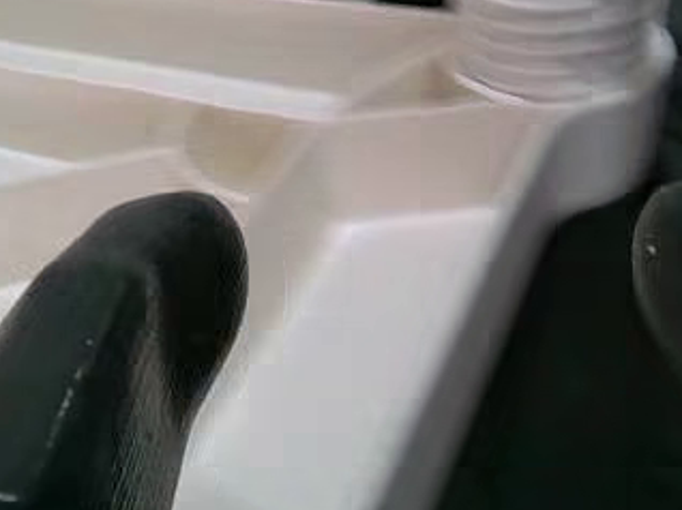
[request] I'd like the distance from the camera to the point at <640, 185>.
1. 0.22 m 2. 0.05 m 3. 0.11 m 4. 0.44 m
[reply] 1
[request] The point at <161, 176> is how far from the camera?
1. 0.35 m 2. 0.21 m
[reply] 2
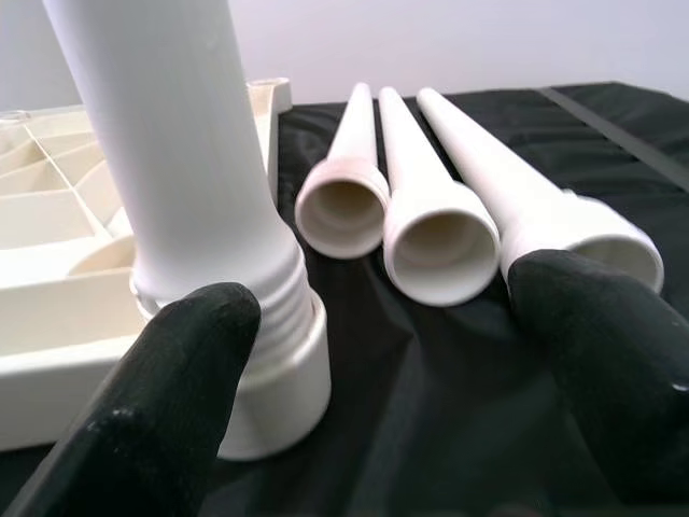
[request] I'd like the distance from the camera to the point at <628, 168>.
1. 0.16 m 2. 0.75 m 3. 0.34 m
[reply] 3
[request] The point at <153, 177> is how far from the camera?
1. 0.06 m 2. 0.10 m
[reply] 2
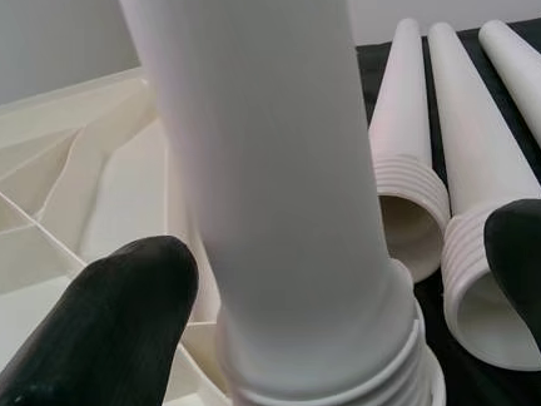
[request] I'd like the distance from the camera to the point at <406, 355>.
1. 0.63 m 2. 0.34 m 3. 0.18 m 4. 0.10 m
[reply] 4
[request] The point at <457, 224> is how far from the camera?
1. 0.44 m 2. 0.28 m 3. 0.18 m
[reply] 3
